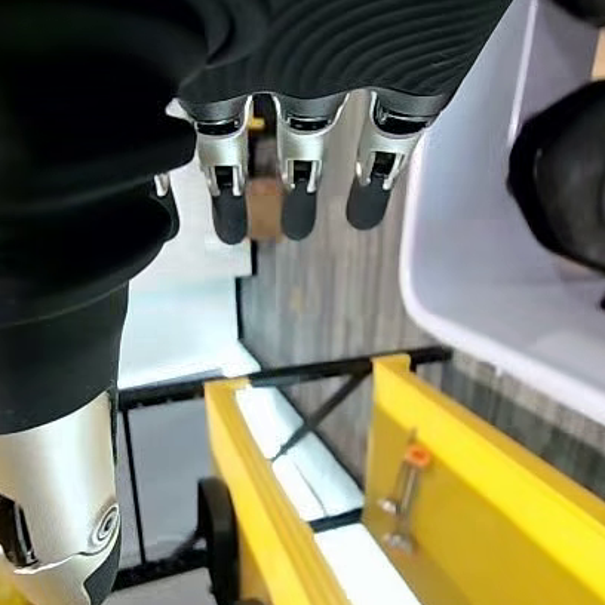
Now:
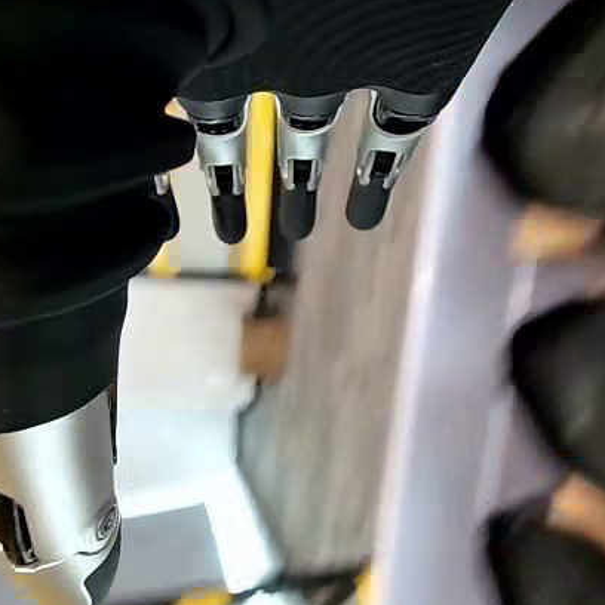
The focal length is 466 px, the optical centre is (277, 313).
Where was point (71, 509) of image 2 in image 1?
on the gripper
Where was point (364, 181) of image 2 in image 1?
on the gripper
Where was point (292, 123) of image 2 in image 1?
on the gripper
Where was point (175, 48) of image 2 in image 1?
on the gripper
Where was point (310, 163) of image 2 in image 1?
on the gripper
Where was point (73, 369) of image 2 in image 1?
on the gripper
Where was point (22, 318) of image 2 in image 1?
on the gripper
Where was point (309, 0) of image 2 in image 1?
on the gripper
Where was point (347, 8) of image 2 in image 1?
on the gripper
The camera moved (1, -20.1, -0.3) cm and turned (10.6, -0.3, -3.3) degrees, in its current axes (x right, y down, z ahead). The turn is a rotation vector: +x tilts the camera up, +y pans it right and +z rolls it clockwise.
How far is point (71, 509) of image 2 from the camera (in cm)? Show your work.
Match in image 1: it moves with the camera, so can't triangulate
Estimated depth ≈ 7.9 cm
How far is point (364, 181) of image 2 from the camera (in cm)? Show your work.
Match in image 1: it moves with the camera, so can't triangulate
Estimated depth ≈ 15.1 cm
